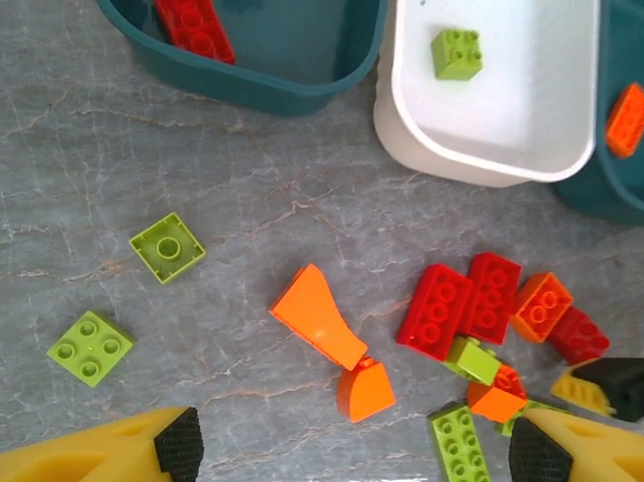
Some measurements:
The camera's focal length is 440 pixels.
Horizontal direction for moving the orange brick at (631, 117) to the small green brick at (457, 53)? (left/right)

left

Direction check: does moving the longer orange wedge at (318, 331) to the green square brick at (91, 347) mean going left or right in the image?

left

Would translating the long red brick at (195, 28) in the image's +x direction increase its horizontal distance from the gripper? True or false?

false

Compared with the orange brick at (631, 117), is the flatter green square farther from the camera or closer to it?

closer

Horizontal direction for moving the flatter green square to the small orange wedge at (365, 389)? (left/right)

right

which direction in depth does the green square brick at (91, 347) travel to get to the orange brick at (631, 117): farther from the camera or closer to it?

farther

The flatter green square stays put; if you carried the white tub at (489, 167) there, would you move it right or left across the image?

left

